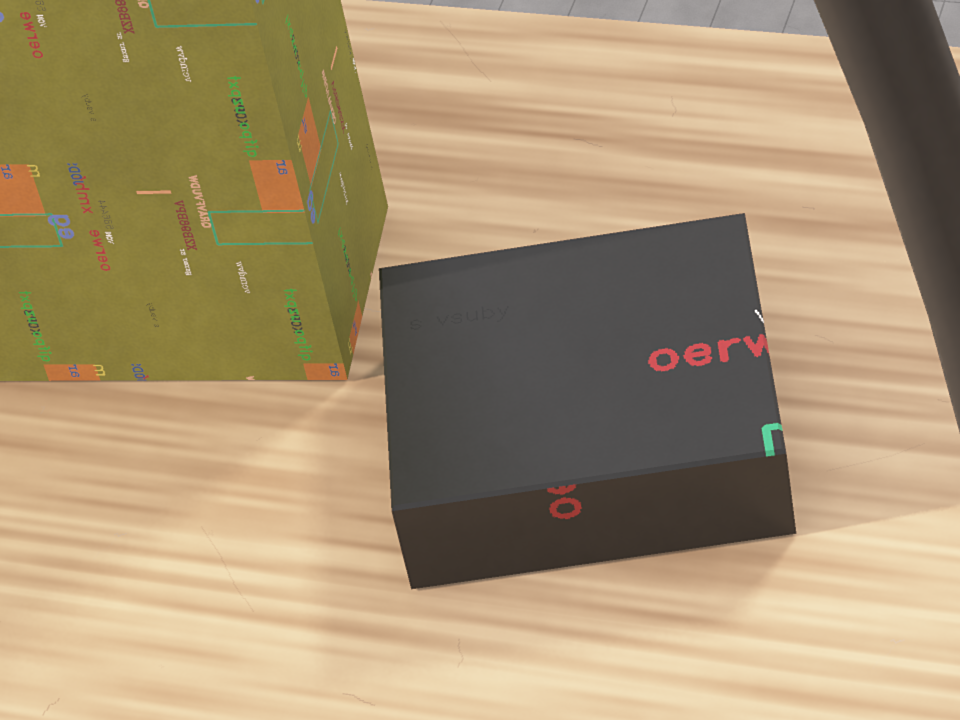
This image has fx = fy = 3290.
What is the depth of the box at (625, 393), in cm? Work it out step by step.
Actual size ≈ 8.1 cm
Endpoints: (387, 429), (772, 372)
Apparent size = √((772 - 387)² + (429 - 372)²) = 389 px
Distance from the camera = focal length × actual size / apparent size = 3290 × 8.1 / 389 = 68.5 cm
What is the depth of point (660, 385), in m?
0.682
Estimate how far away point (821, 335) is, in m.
0.722
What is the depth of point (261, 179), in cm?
69.3
